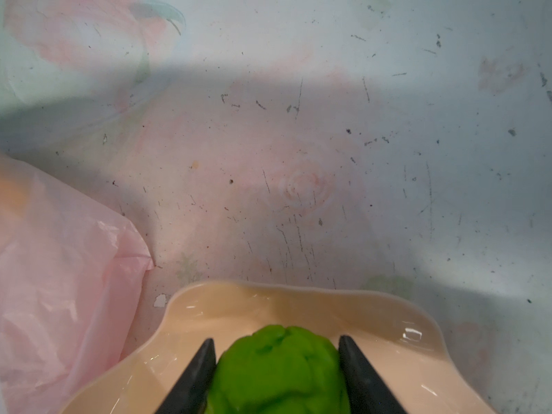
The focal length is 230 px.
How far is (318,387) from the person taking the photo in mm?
67

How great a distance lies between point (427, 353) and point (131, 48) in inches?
11.49

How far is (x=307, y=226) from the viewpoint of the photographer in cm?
17.7

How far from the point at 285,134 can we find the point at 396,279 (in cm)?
13.0

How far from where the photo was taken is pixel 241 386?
0.217 feet

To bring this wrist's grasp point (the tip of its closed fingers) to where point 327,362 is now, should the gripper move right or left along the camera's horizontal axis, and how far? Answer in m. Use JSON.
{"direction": "right", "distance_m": 0.018}

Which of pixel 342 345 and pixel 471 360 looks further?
pixel 471 360

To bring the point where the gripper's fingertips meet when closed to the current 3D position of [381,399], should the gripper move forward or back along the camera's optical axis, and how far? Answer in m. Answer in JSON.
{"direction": "back", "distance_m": 0.037}

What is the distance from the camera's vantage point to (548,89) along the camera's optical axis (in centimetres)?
16.4

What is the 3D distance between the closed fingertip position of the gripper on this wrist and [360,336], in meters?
0.057

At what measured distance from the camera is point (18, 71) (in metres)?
0.217

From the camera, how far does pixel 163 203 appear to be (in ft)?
0.628

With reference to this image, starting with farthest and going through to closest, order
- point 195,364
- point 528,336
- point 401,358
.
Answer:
1. point 528,336
2. point 401,358
3. point 195,364

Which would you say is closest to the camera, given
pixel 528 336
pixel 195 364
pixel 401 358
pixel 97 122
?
pixel 195 364

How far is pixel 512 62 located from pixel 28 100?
1.291 ft

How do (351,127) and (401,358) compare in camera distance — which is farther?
(351,127)

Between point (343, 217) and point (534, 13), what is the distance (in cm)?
18.6

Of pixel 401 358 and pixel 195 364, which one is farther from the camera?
pixel 401 358

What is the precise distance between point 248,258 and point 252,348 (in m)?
0.109

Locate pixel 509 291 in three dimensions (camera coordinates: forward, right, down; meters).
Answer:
(0.158, 0.159, 0.054)

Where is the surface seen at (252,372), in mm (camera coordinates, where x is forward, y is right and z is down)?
(68, -7, 46)

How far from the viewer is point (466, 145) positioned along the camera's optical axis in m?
0.168

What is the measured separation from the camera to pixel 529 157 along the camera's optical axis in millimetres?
162

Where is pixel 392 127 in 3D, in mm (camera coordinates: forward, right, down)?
(174, 85, -55)

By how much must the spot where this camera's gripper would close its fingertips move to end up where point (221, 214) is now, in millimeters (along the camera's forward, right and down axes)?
(93, -42, -47)

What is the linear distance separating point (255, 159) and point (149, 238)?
0.107m

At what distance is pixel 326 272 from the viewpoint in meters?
0.173
